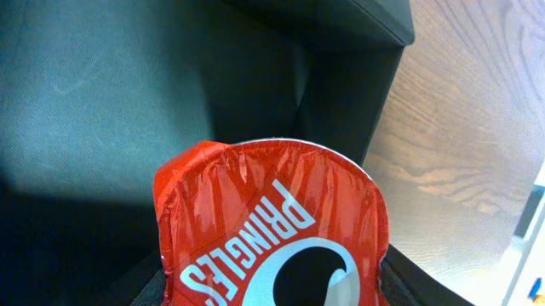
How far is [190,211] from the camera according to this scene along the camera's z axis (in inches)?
2.68

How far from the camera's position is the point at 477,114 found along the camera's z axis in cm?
40.6

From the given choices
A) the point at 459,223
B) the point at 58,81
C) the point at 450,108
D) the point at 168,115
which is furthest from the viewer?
the point at 459,223

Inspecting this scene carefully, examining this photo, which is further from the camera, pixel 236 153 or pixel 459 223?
pixel 459 223

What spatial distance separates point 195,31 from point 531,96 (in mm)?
617

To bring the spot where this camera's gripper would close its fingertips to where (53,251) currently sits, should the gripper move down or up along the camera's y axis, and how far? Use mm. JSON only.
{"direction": "down", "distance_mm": 25}

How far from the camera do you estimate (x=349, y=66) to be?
0.193 m

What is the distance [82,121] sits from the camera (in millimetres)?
155

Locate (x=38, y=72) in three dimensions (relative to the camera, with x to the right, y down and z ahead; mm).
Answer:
(-119, -41, 140)

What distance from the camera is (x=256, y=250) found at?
7.0 centimetres

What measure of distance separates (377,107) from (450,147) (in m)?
0.291

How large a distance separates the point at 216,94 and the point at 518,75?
51.8 centimetres

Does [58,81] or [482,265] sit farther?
[482,265]

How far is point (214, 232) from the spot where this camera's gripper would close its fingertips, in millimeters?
33

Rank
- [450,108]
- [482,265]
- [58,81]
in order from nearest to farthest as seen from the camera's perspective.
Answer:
[58,81] < [450,108] < [482,265]

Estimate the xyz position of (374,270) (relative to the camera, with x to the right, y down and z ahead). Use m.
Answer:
(0.029, 0.033, 0.075)

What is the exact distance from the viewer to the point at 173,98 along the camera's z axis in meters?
0.178

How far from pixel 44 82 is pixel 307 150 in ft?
0.487

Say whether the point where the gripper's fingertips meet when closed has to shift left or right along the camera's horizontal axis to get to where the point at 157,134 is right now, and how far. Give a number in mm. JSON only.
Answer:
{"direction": "left", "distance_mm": 72}

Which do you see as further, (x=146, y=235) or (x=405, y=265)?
(x=146, y=235)

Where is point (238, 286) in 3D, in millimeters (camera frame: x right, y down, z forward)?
(-8, 34, 69)

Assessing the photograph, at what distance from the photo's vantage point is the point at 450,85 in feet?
1.150

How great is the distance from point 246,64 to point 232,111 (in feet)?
0.117

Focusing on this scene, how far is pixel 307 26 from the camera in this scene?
0.177 metres

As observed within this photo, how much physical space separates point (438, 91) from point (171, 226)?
369 millimetres

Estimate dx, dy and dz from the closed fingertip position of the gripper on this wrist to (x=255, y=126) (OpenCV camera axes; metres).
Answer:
(-0.011, -0.054, 0.119)

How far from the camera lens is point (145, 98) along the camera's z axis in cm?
16.9
